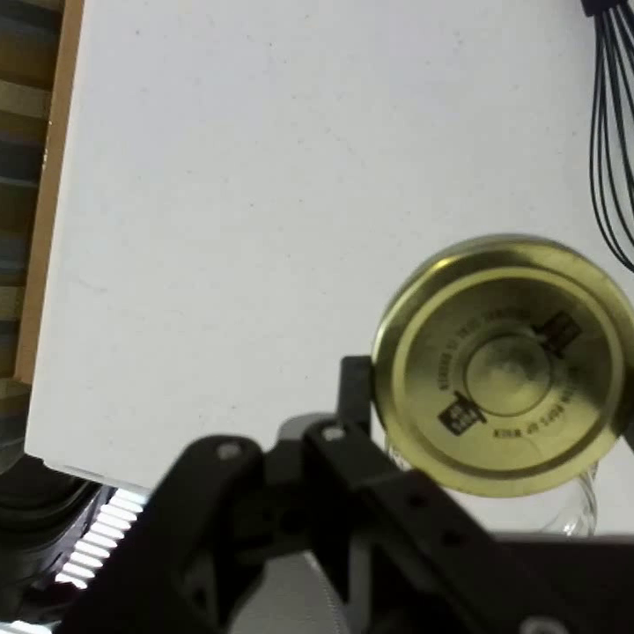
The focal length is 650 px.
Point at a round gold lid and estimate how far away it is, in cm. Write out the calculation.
Position in the image: (508, 346)
Edge pixels: (379, 329), (632, 402)
Size in pixels = √((632 - 379)² + (402 - 329)²) = 263 px
Actual size ≈ 6.4 cm
Depth = focal length × actual size / size in pixels = 650 × 6.4 / 263 = 15.8 cm
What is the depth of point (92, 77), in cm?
33.1
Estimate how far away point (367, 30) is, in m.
0.32
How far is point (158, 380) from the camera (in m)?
0.39
